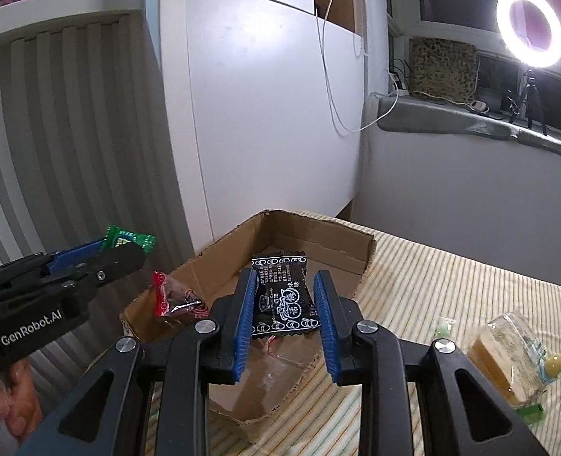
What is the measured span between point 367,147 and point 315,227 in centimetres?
53.2

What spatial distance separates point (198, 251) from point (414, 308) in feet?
0.913

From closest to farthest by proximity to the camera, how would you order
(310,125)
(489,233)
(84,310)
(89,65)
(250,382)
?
1. (84,310)
2. (250,382)
3. (89,65)
4. (310,125)
5. (489,233)

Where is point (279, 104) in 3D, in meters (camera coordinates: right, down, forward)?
(-0.002, -0.198, 0.393)

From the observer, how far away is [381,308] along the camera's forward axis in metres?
0.283

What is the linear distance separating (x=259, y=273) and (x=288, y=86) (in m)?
0.379

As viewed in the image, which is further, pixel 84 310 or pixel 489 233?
pixel 489 233

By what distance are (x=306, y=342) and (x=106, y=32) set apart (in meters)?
0.464

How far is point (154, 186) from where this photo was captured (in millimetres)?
322

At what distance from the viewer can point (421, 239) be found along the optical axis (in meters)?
0.786

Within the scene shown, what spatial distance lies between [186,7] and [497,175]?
803 millimetres

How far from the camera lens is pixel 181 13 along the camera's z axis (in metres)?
0.196

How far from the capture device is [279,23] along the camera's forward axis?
0.324 meters

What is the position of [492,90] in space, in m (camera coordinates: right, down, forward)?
(1.030, -0.638, 0.830)

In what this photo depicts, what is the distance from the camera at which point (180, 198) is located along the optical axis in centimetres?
28.7

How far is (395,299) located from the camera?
0.961 feet

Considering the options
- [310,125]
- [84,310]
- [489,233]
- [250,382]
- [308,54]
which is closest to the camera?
[84,310]

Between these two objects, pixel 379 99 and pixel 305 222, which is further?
pixel 379 99

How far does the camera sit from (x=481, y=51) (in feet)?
2.603

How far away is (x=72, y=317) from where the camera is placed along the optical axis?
0.077 metres

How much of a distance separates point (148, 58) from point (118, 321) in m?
0.420

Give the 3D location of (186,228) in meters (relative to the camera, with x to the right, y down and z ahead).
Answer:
(-0.116, 0.001, 0.310)
